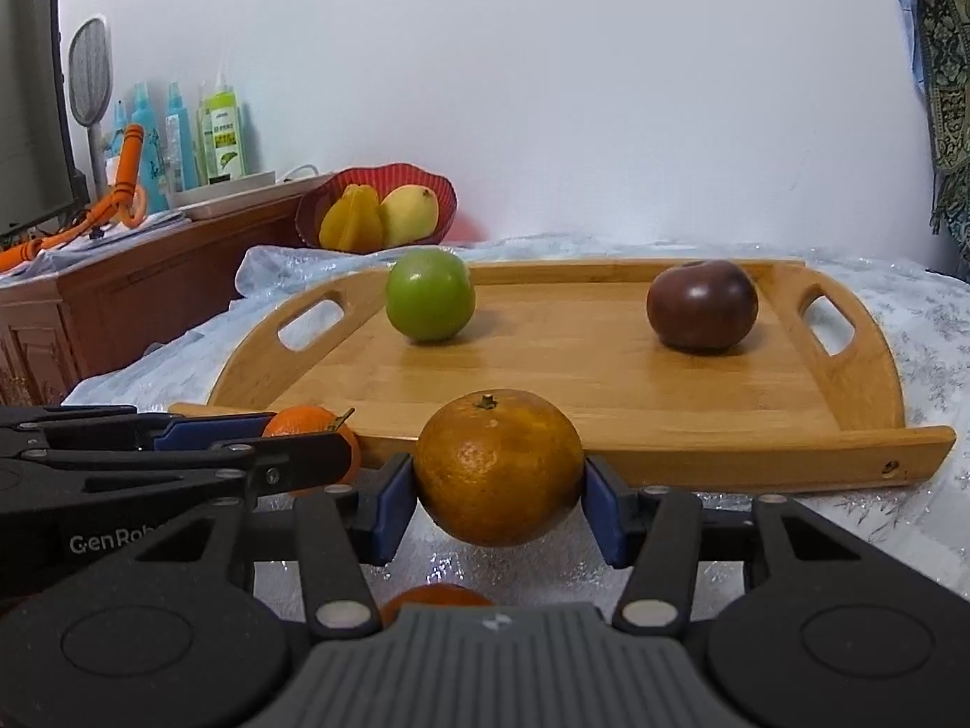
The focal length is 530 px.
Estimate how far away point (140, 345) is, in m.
0.464
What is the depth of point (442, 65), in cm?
72.3
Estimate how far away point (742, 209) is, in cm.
67.5
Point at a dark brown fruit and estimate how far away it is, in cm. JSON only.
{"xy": [702, 306], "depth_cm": 26.9}
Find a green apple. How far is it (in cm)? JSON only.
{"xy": [428, 290], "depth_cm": 31.8}
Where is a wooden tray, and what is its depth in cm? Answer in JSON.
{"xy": [777, 414], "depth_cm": 22.0}
